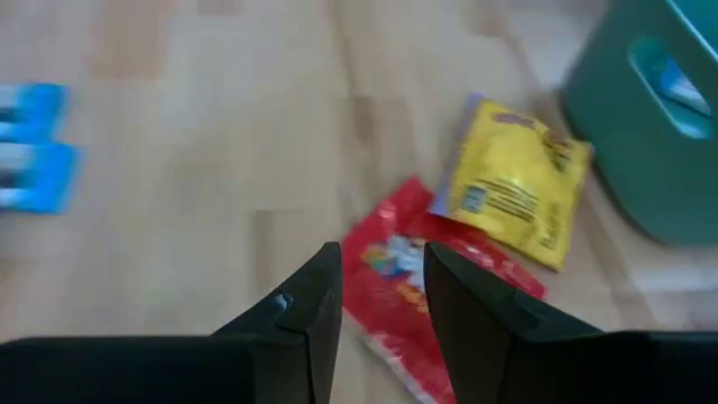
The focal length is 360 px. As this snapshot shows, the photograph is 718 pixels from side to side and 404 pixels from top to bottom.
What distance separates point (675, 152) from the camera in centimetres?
15.0

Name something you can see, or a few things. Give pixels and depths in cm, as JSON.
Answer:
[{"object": "red packet", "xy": [410, 282], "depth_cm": 15.7}]

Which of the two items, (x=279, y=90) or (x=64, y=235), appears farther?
(x=279, y=90)

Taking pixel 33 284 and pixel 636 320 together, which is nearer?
pixel 33 284

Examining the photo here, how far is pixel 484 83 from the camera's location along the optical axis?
22.0 cm

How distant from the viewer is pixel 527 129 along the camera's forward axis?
18.3 centimetres

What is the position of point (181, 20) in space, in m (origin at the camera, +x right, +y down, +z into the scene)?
(-0.103, -0.105, 0.212)

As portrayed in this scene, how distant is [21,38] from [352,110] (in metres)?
0.18

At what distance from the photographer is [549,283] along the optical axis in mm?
171

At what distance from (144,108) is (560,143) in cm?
21.6

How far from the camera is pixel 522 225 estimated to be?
6.49 inches

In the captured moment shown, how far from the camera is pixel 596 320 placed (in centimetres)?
16.6

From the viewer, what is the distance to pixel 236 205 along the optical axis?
0.552 ft

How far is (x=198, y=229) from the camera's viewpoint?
0.530ft

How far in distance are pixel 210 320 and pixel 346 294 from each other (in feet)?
0.18

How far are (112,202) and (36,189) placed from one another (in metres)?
0.03

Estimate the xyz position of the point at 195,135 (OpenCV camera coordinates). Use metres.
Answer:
(-0.080, -0.032, 0.181)

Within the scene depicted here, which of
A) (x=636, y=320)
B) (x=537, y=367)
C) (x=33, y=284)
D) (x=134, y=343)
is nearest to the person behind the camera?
(x=134, y=343)
